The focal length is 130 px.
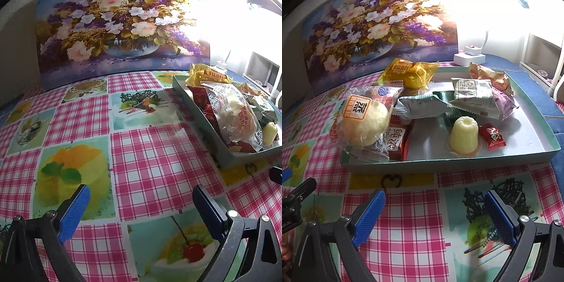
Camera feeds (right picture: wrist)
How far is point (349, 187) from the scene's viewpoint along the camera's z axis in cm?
15.2

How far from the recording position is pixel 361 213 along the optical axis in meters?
0.07

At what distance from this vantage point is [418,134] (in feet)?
0.61

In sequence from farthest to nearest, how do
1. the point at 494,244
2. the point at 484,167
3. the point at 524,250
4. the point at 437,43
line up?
the point at 437,43, the point at 484,167, the point at 494,244, the point at 524,250

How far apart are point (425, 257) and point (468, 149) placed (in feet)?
0.42

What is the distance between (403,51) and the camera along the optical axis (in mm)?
351

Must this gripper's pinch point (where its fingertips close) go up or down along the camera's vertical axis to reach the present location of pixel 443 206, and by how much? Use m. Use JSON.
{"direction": "down", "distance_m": 0.020}

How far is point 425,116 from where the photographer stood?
0.526 feet

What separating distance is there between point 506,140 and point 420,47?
0.37m

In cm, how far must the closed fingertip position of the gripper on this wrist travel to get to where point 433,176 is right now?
2.4

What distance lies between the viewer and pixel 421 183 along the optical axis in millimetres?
145

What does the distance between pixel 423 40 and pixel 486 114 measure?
0.34 metres

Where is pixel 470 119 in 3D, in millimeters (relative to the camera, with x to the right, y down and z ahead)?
(52, -24, 141)

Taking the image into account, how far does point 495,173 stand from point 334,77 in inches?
22.09

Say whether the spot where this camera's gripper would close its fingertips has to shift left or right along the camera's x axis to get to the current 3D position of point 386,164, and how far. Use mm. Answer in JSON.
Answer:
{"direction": "left", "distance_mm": 48}

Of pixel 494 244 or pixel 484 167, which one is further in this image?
pixel 484 167

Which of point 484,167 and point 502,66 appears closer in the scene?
point 484,167

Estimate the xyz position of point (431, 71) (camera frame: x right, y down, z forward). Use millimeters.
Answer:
(13, -121, 211)

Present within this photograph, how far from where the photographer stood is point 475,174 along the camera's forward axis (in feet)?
0.47

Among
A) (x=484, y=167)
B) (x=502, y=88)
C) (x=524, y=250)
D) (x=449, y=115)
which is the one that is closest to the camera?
(x=524, y=250)

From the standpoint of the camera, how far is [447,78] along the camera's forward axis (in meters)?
0.28

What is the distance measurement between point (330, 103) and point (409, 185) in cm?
35.6

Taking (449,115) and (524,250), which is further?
(449,115)

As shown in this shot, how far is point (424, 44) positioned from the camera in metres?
0.34

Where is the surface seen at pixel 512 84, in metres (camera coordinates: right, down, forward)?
(0.188, -0.128, 0.221)

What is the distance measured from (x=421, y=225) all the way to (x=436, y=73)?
287mm

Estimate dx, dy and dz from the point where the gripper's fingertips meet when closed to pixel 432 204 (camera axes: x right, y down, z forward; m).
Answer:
(-0.002, 0.018, 0.003)
